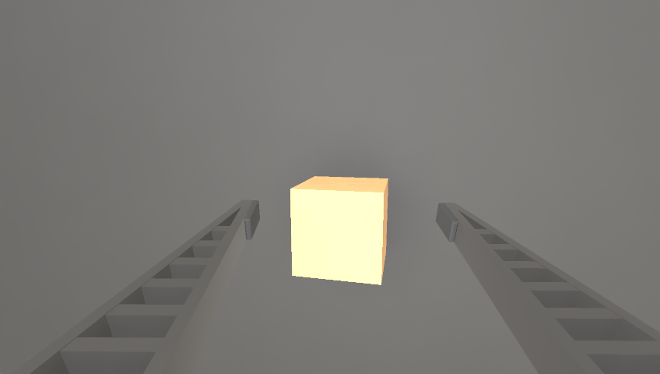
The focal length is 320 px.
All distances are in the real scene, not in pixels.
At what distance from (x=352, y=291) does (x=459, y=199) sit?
0.299 feet

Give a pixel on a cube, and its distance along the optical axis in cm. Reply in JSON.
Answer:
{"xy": [339, 228], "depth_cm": 15.8}

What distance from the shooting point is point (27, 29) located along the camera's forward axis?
0.772 feet

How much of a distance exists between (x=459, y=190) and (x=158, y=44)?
0.713 feet

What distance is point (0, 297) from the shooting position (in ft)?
0.957

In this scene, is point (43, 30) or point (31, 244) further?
point (31, 244)

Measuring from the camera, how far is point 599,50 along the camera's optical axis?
0.161 m

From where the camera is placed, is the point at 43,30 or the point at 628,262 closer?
the point at 628,262

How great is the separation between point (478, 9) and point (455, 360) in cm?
20.9

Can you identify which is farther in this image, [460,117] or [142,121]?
[142,121]

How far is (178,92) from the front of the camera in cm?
21.7

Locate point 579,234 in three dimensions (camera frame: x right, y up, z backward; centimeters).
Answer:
(13.9, -2.6, -17.7)

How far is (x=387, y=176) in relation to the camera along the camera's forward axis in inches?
7.68

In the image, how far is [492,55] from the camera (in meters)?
0.172

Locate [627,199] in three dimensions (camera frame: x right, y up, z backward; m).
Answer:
(0.158, -0.006, -0.169)

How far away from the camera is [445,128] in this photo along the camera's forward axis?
183mm

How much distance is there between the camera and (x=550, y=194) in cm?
17.7

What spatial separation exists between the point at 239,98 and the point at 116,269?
17.4 centimetres
